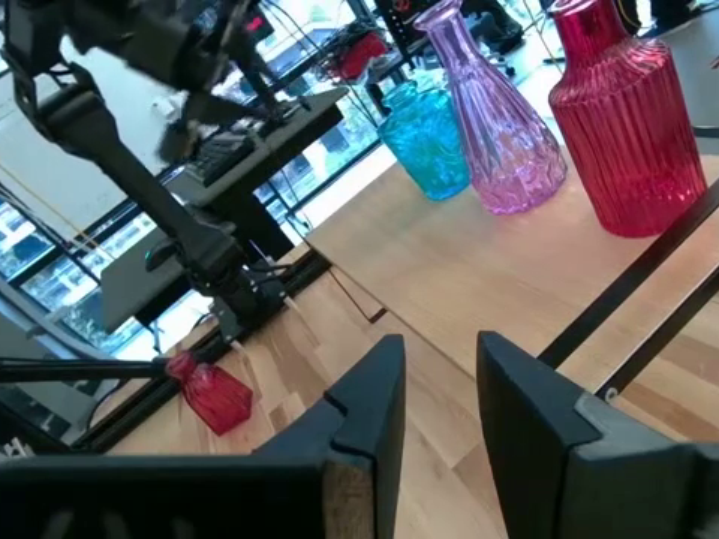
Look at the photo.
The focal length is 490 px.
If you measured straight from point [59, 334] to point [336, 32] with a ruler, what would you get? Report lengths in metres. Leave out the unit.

2.122

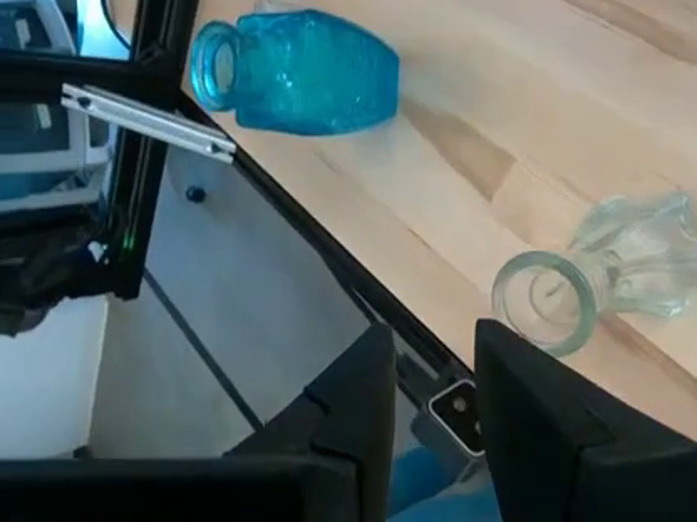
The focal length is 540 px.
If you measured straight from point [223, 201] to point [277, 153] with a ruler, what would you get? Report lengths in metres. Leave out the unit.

1.628

